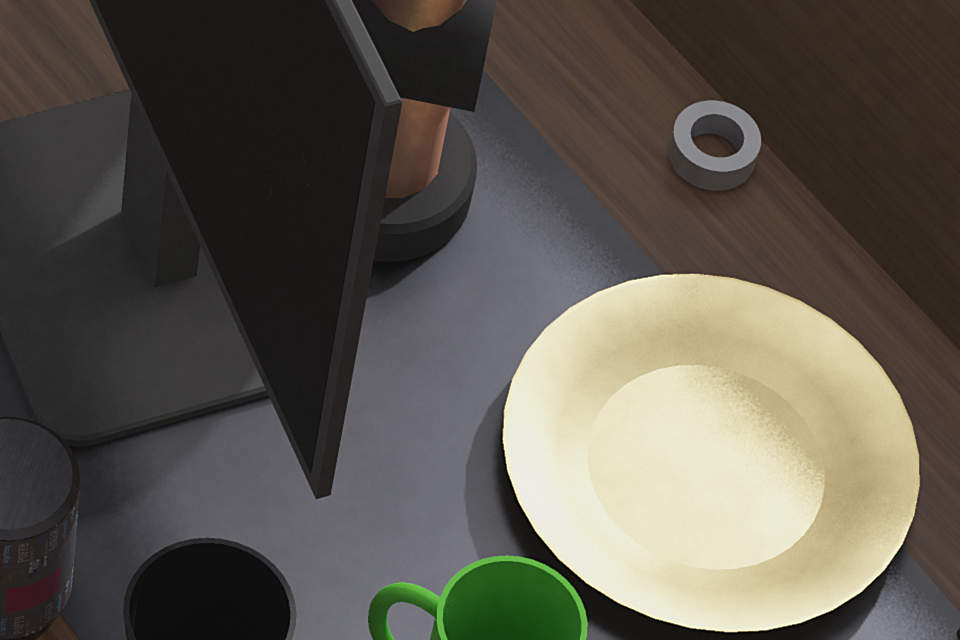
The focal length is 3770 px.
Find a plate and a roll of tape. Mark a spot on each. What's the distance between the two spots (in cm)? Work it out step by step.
Plate: at (711, 452), depth ≈ 210.2 cm
Roll of tape: at (707, 165), depth ≈ 219.7 cm
Difference across the image ≈ 16.4 cm
Depth difference = 219.7 − 210.2 = 9.5 cm
Straight-line distance = √(difference across the image² + depth difference²) = √(16.4² + 9.5²) = 19.0 cm
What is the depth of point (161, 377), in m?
2.076
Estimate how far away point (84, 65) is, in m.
2.204
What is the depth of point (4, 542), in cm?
189.6
